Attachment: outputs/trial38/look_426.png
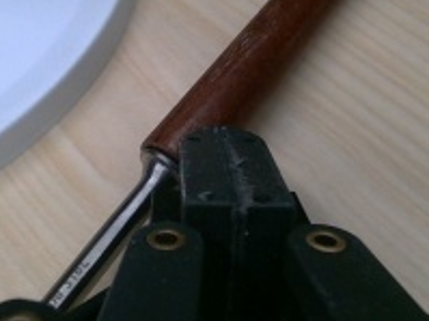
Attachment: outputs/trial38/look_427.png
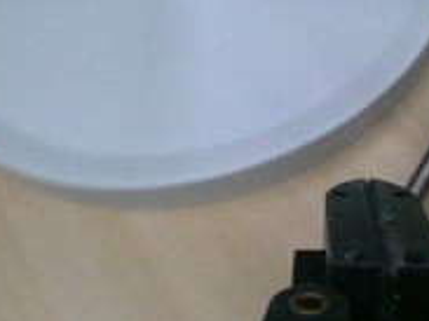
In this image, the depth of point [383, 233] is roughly 8 cm.
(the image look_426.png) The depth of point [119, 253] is 10 cm.
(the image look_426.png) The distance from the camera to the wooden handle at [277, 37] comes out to 14 cm.
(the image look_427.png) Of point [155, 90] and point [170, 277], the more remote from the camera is point [155, 90].
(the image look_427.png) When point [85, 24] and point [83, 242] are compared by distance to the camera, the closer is point [83, 242].
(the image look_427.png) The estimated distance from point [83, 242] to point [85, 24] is 8 cm.
